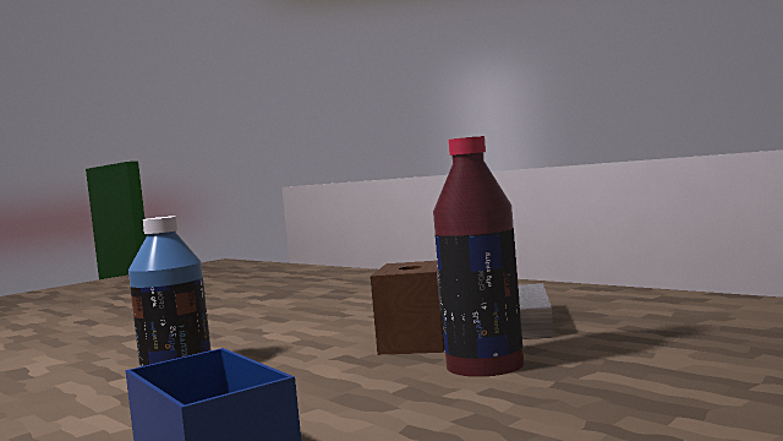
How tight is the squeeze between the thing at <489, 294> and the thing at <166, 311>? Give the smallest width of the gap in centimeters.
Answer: 22.3
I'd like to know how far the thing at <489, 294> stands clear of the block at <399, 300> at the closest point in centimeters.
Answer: 2.8
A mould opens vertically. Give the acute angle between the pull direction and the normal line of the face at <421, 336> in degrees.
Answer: 90
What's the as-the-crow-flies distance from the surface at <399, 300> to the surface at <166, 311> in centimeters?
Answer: 20.8
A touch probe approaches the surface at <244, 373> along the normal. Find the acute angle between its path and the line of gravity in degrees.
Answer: 90
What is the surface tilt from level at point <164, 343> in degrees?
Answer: 90
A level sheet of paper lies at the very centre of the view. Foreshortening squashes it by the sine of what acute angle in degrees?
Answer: 4
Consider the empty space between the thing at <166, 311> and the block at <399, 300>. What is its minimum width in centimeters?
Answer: 15.6
